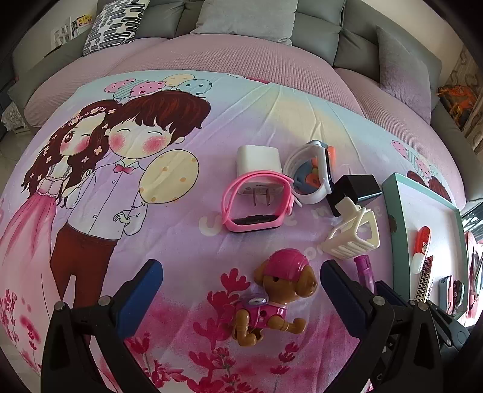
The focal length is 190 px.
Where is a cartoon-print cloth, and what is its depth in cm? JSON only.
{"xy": [183, 345], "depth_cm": 10.9}
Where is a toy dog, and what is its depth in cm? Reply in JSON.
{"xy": [286, 276], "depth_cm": 11.6}
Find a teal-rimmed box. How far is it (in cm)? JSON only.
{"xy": [393, 198], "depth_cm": 17.7}
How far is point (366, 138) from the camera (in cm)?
25.3
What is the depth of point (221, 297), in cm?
13.3
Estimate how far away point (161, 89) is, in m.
0.24
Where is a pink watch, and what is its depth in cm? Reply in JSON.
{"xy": [252, 223], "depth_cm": 15.0}
